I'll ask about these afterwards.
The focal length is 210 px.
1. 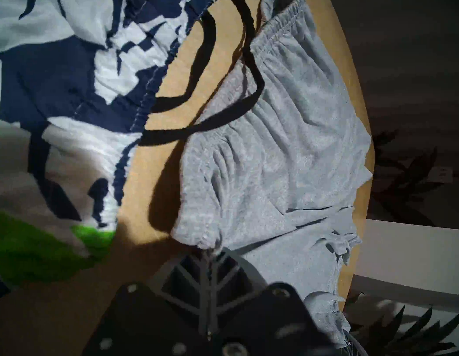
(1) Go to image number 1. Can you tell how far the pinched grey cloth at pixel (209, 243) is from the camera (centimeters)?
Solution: 11.0
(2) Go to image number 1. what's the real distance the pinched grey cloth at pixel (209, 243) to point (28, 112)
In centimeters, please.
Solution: 9.5
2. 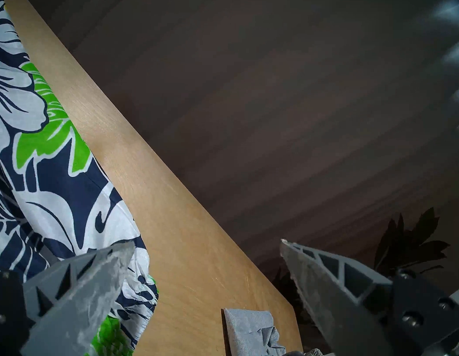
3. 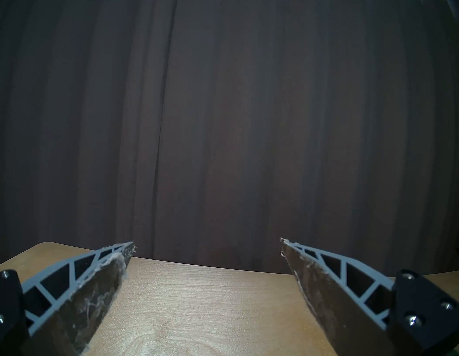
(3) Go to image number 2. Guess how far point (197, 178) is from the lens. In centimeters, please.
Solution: 100.0
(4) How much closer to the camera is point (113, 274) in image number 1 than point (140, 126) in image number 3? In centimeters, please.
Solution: 70.9
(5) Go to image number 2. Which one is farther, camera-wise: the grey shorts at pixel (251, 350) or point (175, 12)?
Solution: point (175, 12)
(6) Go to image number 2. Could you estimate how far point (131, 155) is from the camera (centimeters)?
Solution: 32.0
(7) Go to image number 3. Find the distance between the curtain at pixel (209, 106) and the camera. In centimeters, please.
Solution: 82.8
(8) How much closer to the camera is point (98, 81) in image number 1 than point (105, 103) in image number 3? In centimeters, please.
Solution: 71.2
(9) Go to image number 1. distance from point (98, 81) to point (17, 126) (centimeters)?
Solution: 3.4
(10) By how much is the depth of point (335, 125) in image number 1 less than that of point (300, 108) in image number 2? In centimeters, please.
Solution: 59.0
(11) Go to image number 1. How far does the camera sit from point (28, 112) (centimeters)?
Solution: 5.7
